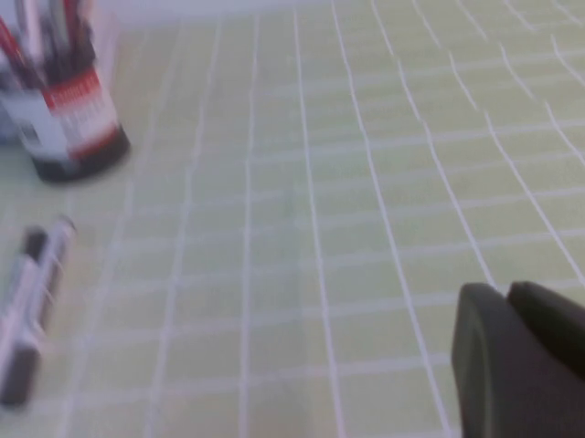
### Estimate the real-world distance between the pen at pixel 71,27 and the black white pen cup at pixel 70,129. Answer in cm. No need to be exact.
8

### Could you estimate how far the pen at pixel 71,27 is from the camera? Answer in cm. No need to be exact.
42

